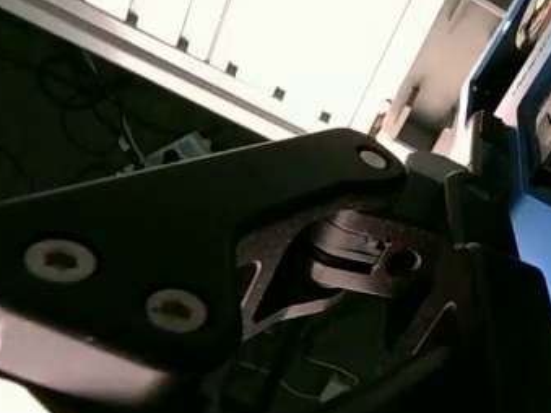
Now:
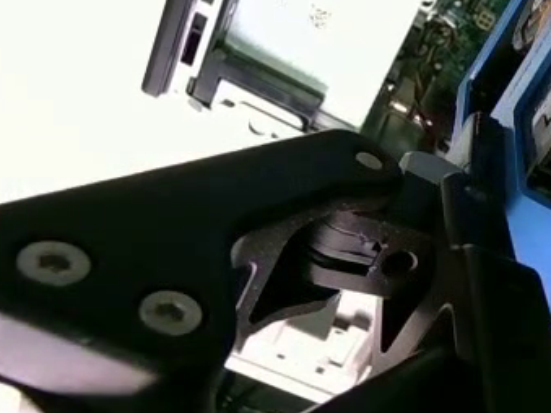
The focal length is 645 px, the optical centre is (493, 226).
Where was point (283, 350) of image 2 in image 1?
hidden
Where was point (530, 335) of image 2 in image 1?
on the gripper
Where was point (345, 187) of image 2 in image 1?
on the gripper
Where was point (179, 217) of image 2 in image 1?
on the gripper
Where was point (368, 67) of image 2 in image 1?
out of view
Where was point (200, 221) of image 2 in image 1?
on the gripper
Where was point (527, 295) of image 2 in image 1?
on the gripper
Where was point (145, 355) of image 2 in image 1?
on the gripper
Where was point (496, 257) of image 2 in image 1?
on the gripper
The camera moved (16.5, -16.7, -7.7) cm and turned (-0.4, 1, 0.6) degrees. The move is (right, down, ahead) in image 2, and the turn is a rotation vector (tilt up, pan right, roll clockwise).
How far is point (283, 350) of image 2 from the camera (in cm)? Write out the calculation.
In image 1: hidden, so can't triangulate
Depth by eye ~ 62.2 cm
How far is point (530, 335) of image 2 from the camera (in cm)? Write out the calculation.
In image 1: it moves with the camera, so can't triangulate
Depth by eye ~ 8.6 cm
